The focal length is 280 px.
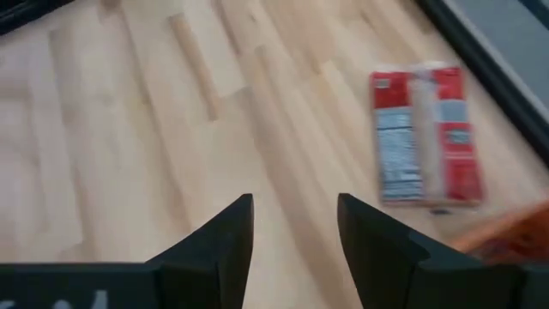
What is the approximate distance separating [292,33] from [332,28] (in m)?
0.055

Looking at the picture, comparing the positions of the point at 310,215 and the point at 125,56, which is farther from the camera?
the point at 125,56

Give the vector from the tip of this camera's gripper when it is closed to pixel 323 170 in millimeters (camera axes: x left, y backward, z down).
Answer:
(-50, -218, -3)

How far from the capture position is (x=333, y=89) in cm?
35.6

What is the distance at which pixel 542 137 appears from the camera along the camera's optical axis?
28.7 cm

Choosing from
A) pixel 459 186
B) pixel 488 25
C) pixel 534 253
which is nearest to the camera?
pixel 534 253

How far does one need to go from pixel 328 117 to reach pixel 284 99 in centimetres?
6.1

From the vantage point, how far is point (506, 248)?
0.795ft

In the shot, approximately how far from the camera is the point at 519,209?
28.2 centimetres

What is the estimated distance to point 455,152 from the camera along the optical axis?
29.5cm

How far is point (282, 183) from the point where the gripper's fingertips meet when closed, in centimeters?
22.2

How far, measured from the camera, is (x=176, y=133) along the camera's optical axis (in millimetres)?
374

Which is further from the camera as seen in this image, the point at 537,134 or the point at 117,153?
the point at 117,153

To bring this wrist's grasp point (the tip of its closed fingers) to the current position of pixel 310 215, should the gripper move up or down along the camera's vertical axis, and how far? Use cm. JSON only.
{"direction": "down", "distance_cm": 4.7}

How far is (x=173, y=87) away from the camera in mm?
397

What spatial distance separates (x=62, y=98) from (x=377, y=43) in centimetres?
47.1

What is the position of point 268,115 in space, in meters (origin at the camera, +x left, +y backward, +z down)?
(0.005, -0.360, -0.054)

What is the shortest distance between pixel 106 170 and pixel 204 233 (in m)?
0.367

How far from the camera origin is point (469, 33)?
1.094ft

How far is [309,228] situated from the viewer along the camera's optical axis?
1.020 feet

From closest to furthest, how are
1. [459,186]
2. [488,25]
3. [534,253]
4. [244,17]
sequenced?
[534,253]
[459,186]
[488,25]
[244,17]

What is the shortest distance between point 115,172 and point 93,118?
97 mm

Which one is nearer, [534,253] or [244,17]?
[534,253]

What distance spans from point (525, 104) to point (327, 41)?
0.236m

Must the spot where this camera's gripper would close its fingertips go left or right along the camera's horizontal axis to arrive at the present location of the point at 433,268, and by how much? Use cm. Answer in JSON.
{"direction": "right", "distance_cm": 2.2}

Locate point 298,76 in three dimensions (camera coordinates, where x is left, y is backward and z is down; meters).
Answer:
(-0.036, -0.369, -0.106)

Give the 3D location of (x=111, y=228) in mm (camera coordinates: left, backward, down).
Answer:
(201, -349, 90)
